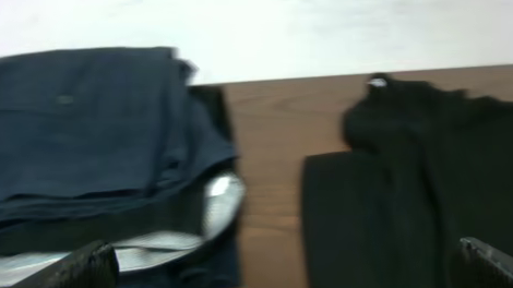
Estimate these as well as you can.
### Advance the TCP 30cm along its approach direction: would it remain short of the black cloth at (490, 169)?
no

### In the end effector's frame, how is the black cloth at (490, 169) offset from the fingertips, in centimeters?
You'd move 22.0cm right, 13.0cm down and 25.2cm forward.

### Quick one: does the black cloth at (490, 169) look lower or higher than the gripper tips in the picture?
In the picture, the black cloth at (490, 169) appears higher than the gripper tips.

